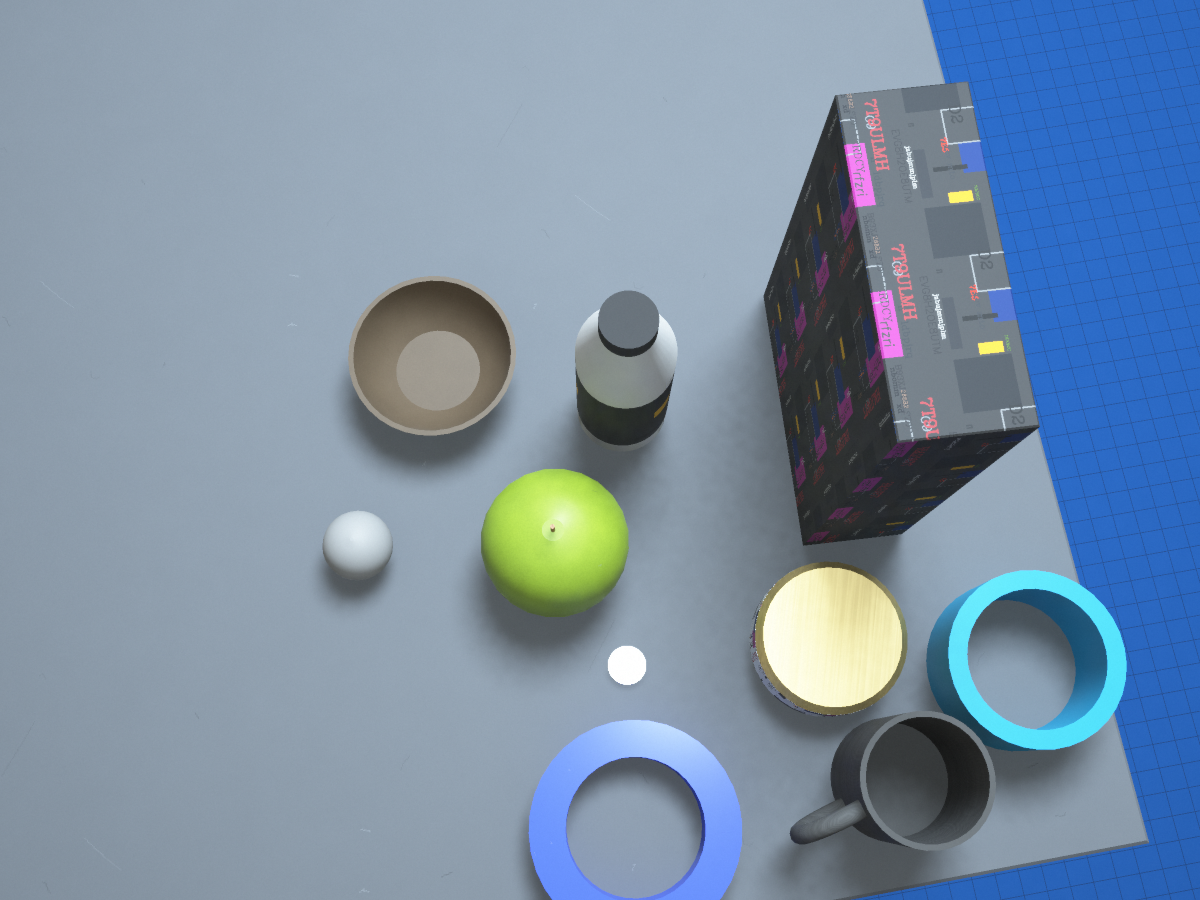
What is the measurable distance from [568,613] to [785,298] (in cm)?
21.4

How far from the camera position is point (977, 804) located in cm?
66.6

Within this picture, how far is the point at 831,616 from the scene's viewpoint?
0.721 meters

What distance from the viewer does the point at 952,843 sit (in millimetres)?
646

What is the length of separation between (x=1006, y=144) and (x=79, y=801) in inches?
61.77

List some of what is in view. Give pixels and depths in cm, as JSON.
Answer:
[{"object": "bowl", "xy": [432, 355], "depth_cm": 78.9}]

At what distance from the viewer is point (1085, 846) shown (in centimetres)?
72.6

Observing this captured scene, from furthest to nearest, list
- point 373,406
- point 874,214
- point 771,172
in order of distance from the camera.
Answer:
point 771,172 → point 373,406 → point 874,214

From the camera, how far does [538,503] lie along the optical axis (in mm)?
696

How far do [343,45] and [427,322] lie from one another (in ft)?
0.665

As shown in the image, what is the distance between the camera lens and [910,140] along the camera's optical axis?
0.560 m

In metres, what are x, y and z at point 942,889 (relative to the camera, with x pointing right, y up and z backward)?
(0.427, -0.547, -1.617)

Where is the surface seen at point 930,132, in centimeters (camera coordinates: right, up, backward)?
(14.3, 13.7, -56.1)

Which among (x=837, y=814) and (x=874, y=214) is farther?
(x=837, y=814)

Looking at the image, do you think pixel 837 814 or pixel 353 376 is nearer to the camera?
pixel 837 814

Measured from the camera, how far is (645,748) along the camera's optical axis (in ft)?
2.342

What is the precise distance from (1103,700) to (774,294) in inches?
11.40

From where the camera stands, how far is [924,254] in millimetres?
547
